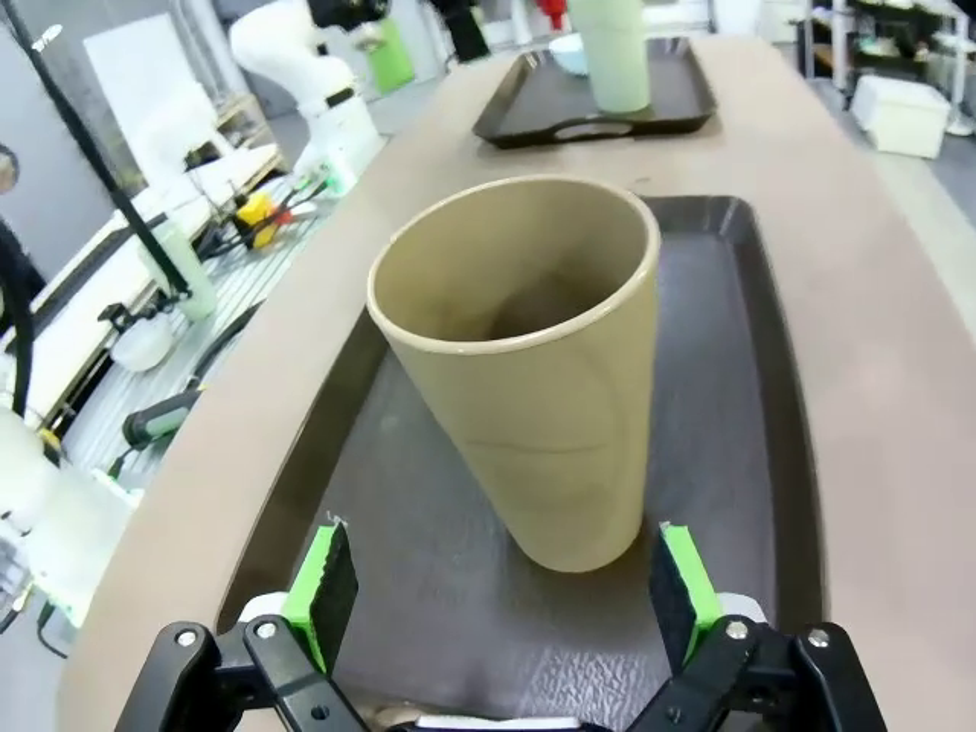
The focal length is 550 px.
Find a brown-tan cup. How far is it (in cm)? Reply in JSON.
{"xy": [513, 296], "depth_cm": 21.3}
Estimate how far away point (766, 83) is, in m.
0.617
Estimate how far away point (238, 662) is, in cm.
8.7
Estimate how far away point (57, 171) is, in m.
1.915
